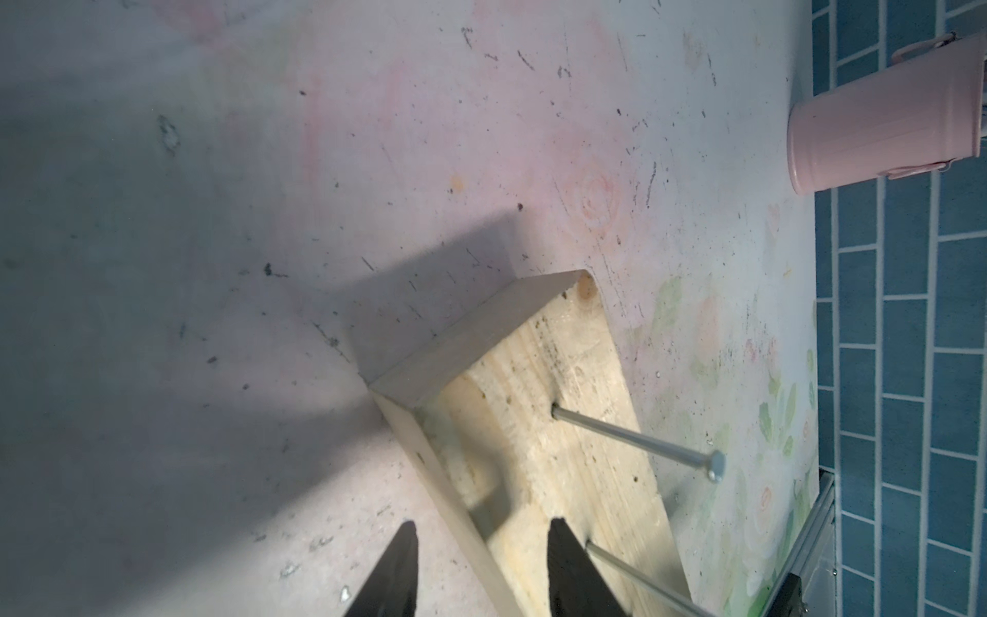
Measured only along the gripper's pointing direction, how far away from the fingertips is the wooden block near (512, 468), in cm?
1.2 cm
